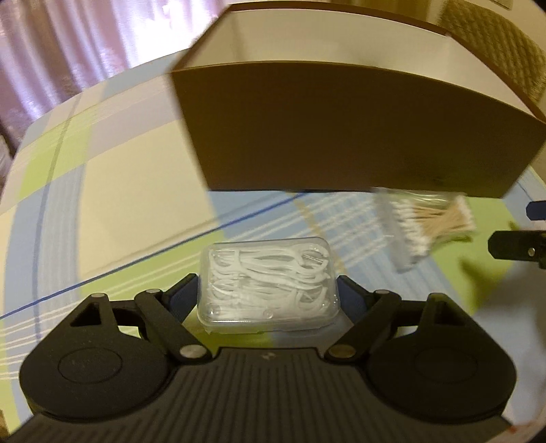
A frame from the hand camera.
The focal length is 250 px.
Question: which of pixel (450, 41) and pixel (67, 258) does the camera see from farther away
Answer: That's pixel (450, 41).

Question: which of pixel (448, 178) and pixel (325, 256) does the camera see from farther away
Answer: That's pixel (448, 178).

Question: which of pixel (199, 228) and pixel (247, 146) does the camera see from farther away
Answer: That's pixel (199, 228).

